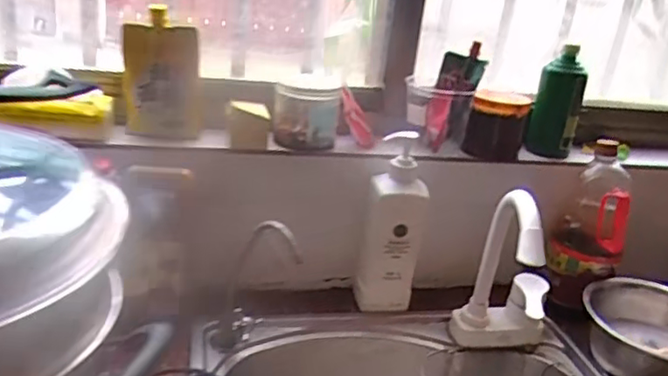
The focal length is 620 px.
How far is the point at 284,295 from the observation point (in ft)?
3.335

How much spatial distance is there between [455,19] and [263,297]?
617 millimetres

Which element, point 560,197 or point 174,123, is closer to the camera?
point 174,123

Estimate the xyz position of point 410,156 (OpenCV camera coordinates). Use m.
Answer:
(0.116, -0.048, 0.944)

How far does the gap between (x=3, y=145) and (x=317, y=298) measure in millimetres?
573

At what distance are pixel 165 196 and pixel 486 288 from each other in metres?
0.481

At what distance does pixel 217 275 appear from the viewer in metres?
0.955

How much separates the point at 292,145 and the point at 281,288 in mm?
236

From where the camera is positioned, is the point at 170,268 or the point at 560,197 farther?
the point at 560,197

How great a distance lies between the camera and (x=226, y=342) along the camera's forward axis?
2.846ft

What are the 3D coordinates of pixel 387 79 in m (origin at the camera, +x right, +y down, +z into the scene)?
(0.090, -0.182, 1.042)

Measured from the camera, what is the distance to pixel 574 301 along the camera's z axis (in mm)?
988

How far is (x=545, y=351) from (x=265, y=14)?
67.3cm

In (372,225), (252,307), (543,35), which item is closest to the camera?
(372,225)

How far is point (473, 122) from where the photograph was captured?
0.992 meters

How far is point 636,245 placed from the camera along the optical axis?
1.105 m

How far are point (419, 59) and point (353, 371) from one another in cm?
52.7

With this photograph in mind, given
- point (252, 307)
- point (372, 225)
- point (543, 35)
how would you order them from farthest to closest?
1. point (543, 35)
2. point (252, 307)
3. point (372, 225)

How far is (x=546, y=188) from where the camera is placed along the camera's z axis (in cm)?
105.9

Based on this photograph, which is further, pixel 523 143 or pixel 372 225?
pixel 523 143

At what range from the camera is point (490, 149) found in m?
1.017

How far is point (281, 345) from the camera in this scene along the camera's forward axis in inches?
35.26

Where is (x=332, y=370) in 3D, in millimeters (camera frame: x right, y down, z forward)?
(-2, 274, 937)
